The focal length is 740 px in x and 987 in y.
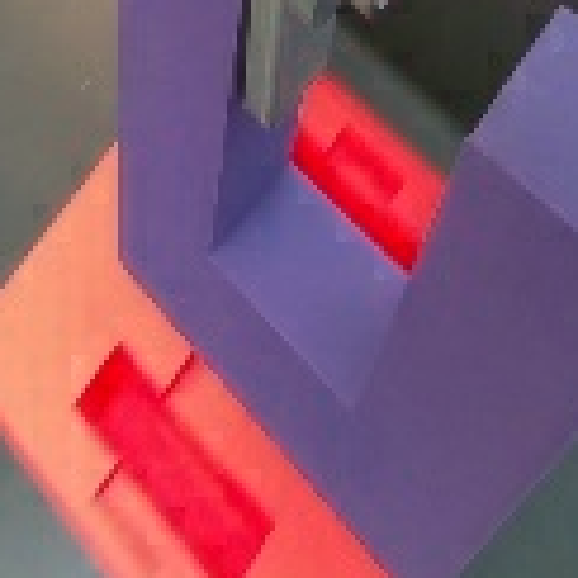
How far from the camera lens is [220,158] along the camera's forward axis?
0.146 m

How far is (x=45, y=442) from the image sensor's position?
366mm

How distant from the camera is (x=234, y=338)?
0.177 meters

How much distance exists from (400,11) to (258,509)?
25.0 cm

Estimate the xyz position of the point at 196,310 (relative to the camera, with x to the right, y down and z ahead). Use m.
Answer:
(-0.023, 0.004, 0.182)

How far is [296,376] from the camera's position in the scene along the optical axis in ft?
0.549

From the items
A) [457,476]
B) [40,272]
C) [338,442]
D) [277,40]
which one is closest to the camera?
[277,40]

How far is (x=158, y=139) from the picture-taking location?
156 millimetres

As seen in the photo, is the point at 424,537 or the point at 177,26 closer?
the point at 177,26

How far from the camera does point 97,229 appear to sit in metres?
0.397

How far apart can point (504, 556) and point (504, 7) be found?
226 mm

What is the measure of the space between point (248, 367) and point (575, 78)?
3.57 inches

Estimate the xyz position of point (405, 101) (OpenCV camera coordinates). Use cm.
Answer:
(7.5, -9.2, 49.3)

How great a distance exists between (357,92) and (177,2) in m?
0.372

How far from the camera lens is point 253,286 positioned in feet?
0.550

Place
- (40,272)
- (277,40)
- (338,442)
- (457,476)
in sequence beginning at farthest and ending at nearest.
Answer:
(40,272), (338,442), (457,476), (277,40)

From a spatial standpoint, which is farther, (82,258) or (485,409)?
(82,258)

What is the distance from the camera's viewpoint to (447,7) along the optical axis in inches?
17.80

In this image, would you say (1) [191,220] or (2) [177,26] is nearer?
(2) [177,26]

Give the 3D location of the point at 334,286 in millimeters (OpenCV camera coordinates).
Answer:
(10, -1, 171)

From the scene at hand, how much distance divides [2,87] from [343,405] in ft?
1.285

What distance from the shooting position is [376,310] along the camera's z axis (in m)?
0.170

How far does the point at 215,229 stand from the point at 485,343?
6.2 cm
